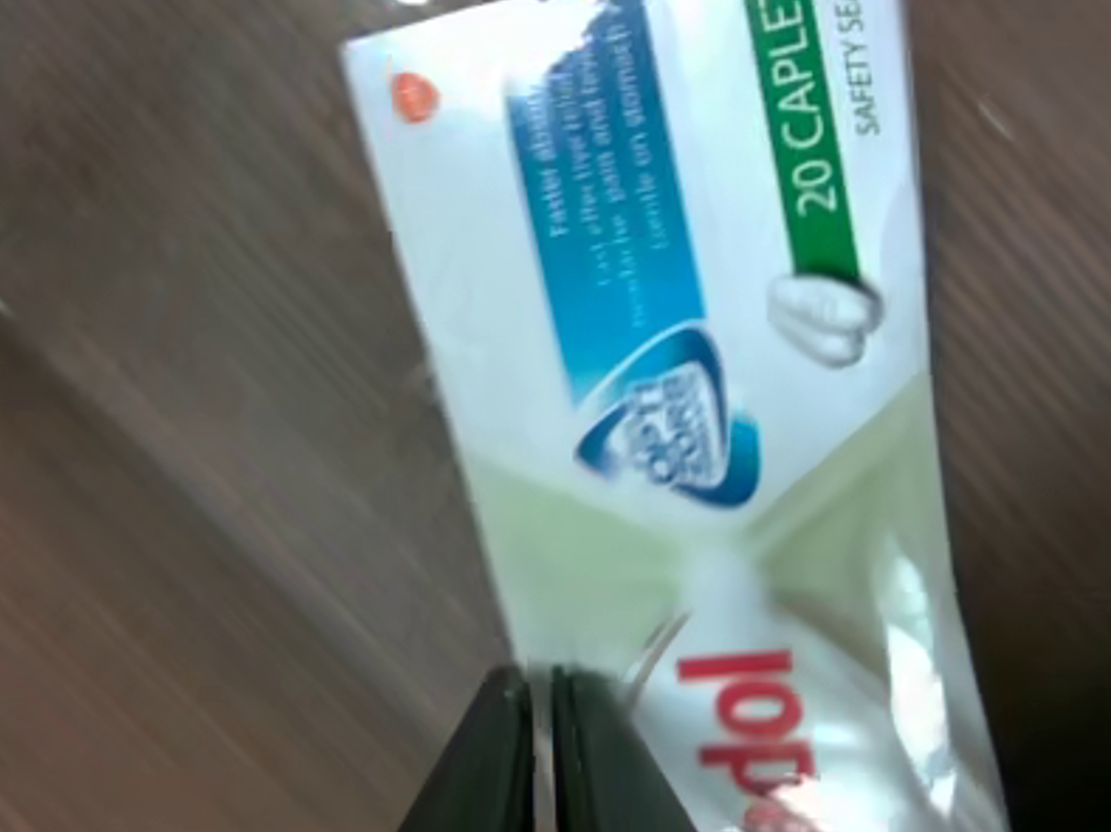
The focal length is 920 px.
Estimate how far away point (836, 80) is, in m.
0.08
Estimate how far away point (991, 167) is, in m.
0.11
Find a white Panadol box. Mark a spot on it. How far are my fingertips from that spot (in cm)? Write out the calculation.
Where the fingertips would meet: at (562, 710), depth: about 9.5 cm
White Panadol box: at (644, 142), depth: about 8.1 cm
Forward = object depth - fingertip depth = 8.1 - 9.5 = -1.4 cm
Right of the fingertips: about 0.7 cm
Down from the fingertips: about -5.5 cm
Straight-line distance = sqrt(forward^2 + right^2 + down^2) = sqrt((-1.4)^2 + 0.7^2 + (-5.5)^2) = 5.7 cm
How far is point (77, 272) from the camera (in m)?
0.13
